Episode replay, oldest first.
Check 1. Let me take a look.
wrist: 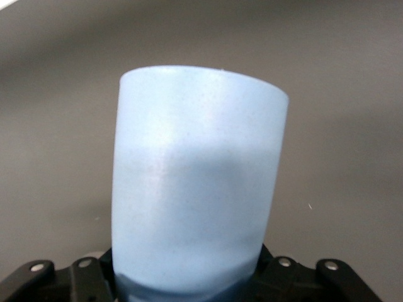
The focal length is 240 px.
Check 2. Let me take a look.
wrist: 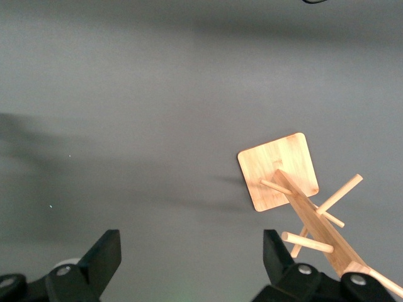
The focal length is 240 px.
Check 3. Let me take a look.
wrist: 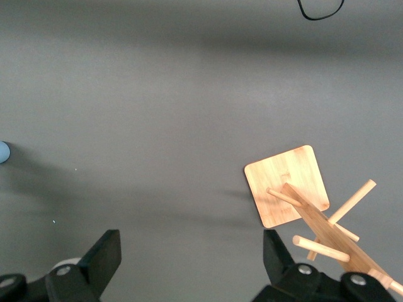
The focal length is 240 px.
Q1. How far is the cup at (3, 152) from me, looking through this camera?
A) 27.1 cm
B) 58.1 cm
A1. B

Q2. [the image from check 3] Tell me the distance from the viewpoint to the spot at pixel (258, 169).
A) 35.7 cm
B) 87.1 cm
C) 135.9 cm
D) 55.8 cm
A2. D

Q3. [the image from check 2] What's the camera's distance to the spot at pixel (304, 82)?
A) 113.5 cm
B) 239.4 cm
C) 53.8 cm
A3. C

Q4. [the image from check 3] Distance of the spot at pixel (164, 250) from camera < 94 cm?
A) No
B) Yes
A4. B

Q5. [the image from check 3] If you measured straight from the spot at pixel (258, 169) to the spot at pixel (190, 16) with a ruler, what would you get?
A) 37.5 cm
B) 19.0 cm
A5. A

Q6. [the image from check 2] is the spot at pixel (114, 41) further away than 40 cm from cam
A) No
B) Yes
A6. B

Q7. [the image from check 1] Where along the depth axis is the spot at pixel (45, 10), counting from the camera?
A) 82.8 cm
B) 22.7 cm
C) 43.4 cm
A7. C

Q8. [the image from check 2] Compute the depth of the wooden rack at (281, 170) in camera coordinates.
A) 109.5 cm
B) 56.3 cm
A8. B

